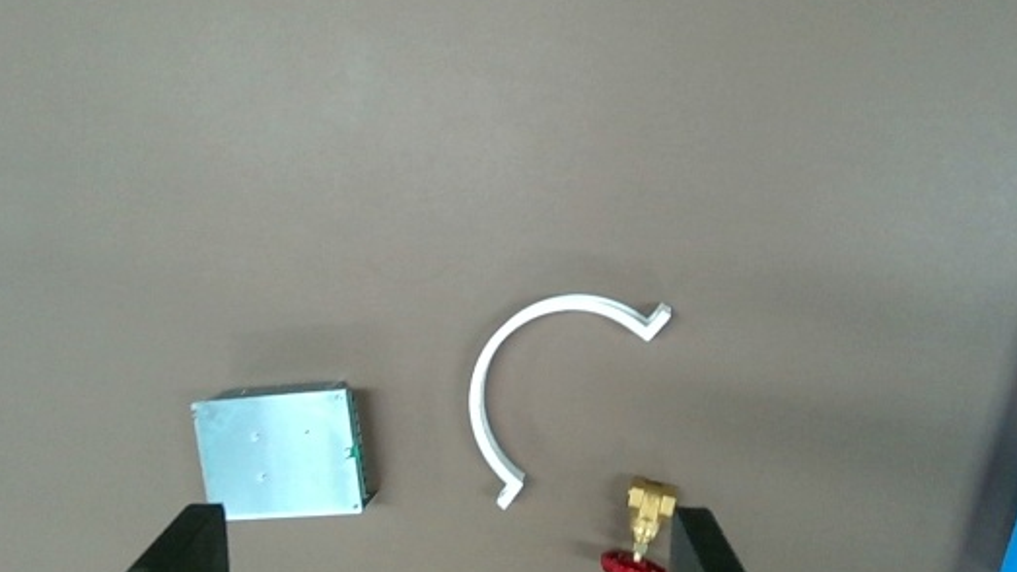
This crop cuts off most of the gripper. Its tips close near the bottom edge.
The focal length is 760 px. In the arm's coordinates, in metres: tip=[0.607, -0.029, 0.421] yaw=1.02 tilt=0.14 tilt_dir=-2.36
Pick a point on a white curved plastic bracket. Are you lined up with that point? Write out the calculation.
White curved plastic bracket: pixel (638, 323)
Going straight down, the gripper lands at: (560, 313)
Offset right in the image ≈ 0.058 m
Offset up in the image ≈ -0.005 m
Image right, in the arm's axes = (cos(yaw), sin(yaw)) = (cos(1.02), sin(1.02)) = (0.523, 0.852)
Image up, in the arm's axes = (-sin(yaw), cos(yaw)) = (-0.852, 0.523)
Move = offset right × image right + offset up × image up = 0.058 × (0.523, 0.852) + (-0.005) × (-0.852, 0.523) = (0.035, 0.047) m
New position = tip + move = (0.607, -0.029) + (0.035, 0.047) = (0.642, 0.018) m
Distance to move = √(0.035² + 0.047²) = 0.059 m
Lined up (within 0.02 m)? 0.059 ≥ 0.02, so no
